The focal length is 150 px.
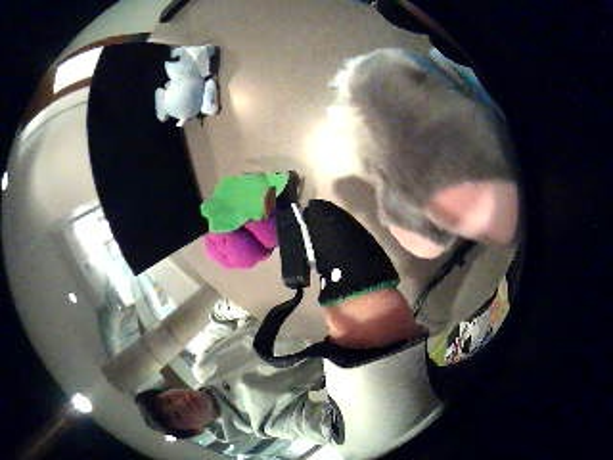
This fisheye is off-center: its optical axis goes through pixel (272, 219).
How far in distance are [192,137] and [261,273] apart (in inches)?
9.01

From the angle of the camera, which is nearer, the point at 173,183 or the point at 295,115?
the point at 295,115

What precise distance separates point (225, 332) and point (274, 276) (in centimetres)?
53.8

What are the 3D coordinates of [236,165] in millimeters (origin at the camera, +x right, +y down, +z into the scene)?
(-40, -62, 162)

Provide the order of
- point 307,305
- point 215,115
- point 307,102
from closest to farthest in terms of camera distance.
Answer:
1. point 307,102
2. point 215,115
3. point 307,305

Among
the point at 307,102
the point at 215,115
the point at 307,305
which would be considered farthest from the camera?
the point at 307,305

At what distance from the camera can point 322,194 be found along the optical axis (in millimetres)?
127

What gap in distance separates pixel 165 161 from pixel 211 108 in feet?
0.357

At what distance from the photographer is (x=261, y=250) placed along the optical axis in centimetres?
11.3

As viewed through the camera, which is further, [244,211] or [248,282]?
[248,282]

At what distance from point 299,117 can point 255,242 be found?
10.7 cm

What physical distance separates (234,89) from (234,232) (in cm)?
14.7

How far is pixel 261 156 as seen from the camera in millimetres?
141

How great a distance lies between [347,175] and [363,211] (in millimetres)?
34

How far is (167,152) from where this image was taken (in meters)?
0.180

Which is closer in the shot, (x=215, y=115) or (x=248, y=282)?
(x=215, y=115)

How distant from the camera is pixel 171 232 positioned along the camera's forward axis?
0.626 feet

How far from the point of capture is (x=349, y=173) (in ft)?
0.351

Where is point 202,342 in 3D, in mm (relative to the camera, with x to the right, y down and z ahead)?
(-295, 520, 473)

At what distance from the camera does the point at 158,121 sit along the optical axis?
0.510 feet

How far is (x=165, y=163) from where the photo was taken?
18.0 cm

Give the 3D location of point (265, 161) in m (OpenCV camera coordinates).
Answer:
(-0.006, -0.058, 0.142)

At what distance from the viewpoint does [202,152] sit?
0.595 feet
